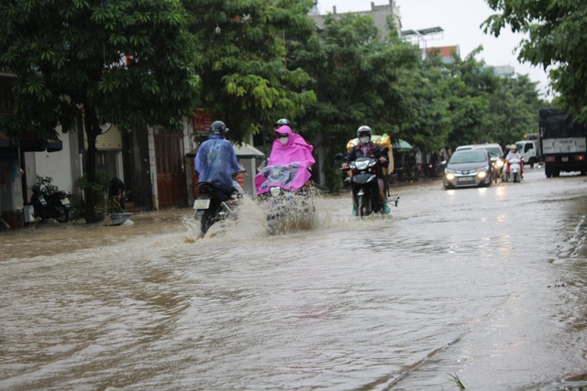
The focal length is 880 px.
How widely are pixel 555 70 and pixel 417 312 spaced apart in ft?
46.2

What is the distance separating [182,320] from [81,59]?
15.4 metres

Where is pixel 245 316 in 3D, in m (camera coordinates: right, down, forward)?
(-0.34, 0.84, 6.16)

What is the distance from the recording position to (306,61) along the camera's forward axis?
3841 centimetres

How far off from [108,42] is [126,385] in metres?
16.9

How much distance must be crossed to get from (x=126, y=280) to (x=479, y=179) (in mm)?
23948

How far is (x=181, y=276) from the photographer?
8766 millimetres

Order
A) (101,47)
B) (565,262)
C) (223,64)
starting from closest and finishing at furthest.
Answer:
(565,262) → (101,47) → (223,64)

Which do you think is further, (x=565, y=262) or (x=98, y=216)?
(x=98, y=216)

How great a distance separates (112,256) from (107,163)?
19.1 meters

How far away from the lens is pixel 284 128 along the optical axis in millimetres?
13227

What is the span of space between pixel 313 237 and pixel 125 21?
392 inches

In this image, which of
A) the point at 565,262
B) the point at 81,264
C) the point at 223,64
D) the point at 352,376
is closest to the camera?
the point at 352,376

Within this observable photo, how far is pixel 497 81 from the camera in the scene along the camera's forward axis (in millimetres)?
74062

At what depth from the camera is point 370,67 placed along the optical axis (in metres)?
38.2

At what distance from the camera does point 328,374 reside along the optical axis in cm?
434

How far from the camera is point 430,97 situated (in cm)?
5359

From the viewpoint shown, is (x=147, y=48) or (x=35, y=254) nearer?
(x=35, y=254)

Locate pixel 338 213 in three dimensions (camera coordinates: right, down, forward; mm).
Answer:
(971, 392, 18891)

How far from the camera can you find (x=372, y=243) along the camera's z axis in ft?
35.7

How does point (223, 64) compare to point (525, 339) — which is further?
point (223, 64)

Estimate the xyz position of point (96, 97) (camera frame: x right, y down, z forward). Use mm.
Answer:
(-4593, -2291, 20625)

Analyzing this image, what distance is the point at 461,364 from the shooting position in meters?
4.33
